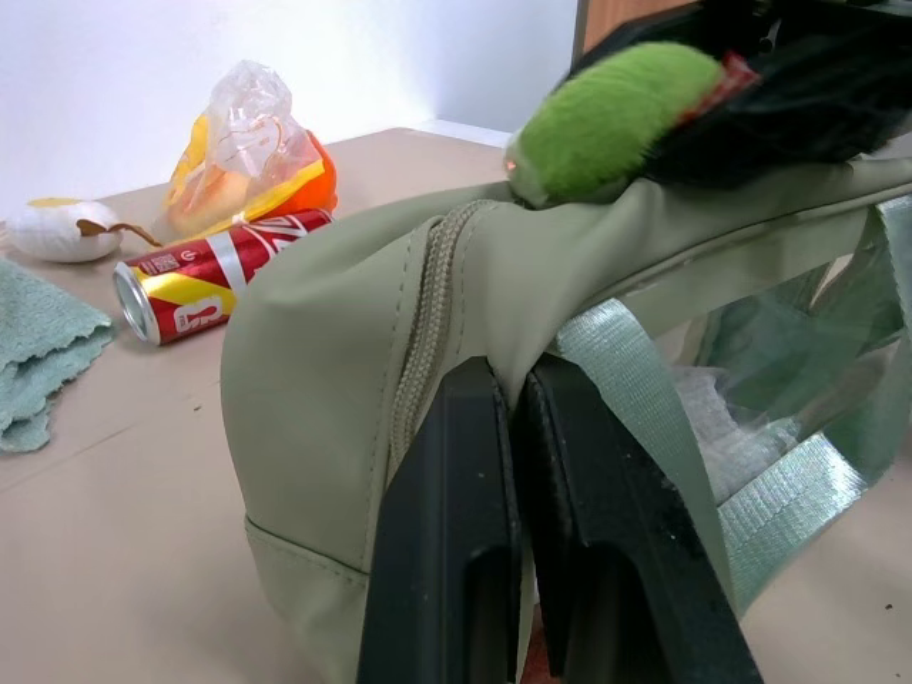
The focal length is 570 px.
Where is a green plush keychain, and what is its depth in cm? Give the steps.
Position in the image: (587, 138)
Edges: (529, 201), (675, 45)
Size in the image = √((675 - 529)² + (201 - 45)²) = 214 px
True size ≈ 4.5 cm
Distance from the camera = focal length × true size / size in the image = 570 × 4.5 / 214 = 12.0 cm
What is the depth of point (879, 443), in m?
0.17
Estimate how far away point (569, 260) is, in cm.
9.9
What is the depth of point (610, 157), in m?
0.12
